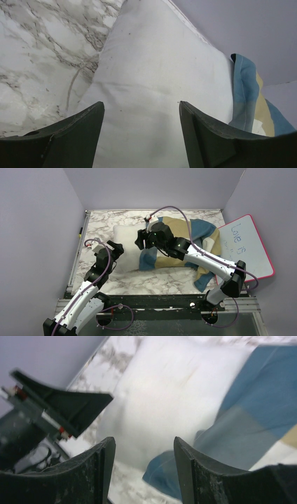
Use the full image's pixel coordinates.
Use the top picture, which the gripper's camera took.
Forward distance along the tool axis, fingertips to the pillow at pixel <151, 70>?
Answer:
53 millimetres
